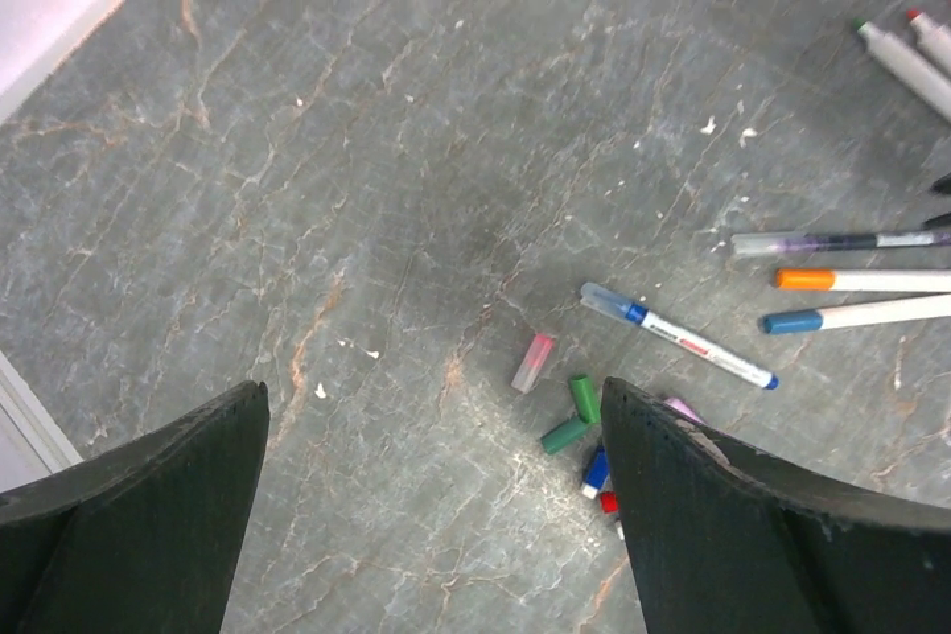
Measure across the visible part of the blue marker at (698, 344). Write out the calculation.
Real size ≈ 13.4 cm
Endpoints: (581, 290), (778, 381)
Size in pixels = √((778 − 581)² + (381 − 290)²) = 217 px
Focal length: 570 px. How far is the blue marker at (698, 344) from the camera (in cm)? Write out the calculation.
Depth = focal length × real size / size in pixels = 570 × 13.4 / 217 = 35.2 cm
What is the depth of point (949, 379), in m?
0.351
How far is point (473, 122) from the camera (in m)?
0.386
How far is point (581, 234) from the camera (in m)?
0.379
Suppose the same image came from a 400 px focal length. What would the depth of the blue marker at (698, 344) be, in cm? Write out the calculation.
Depth = focal length × real size / size in pixels = 400 × 13.4 / 217 = 24.7 cm
